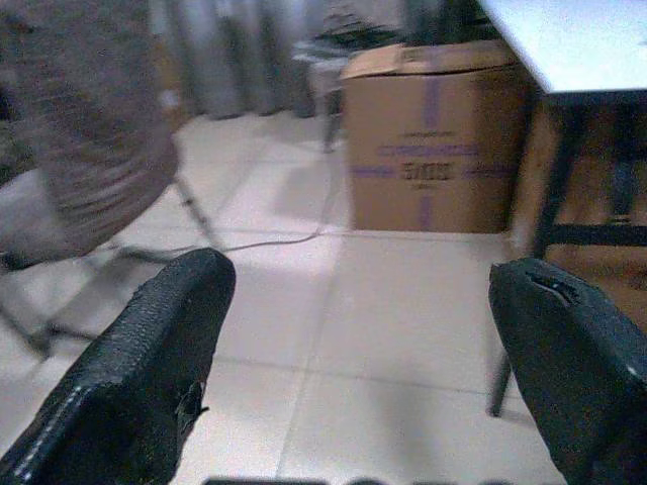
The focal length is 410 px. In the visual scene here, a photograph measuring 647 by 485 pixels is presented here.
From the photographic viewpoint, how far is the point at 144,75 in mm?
859

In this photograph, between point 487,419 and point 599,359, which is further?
point 487,419

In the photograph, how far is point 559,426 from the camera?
76 millimetres

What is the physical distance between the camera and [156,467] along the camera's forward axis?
6.8cm

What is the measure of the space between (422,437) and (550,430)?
85.6 centimetres

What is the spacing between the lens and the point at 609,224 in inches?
24.20

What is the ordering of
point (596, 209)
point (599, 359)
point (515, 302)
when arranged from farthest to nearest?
point (596, 209), point (515, 302), point (599, 359)

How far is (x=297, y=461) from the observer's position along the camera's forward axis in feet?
2.709

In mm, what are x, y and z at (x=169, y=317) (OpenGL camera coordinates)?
(-26, -12, -68)

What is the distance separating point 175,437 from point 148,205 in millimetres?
1010

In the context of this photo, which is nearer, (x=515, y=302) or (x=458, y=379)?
(x=515, y=302)

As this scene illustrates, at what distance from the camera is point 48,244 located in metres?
0.849

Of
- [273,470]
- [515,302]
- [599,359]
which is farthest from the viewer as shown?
[273,470]

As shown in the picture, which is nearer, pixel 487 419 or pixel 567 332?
pixel 567 332

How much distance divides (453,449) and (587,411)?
0.868 metres

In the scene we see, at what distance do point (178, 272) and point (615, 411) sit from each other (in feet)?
0.256

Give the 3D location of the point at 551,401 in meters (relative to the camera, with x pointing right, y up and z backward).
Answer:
(0.043, -0.031, -0.079)

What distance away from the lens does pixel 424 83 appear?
1.102 meters

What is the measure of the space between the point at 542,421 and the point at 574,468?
1.2 cm

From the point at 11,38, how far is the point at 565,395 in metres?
0.840

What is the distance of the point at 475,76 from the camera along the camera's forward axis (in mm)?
1065

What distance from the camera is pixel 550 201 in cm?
58.9

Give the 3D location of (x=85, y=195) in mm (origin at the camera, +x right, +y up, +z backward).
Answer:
(-487, 95, -823)
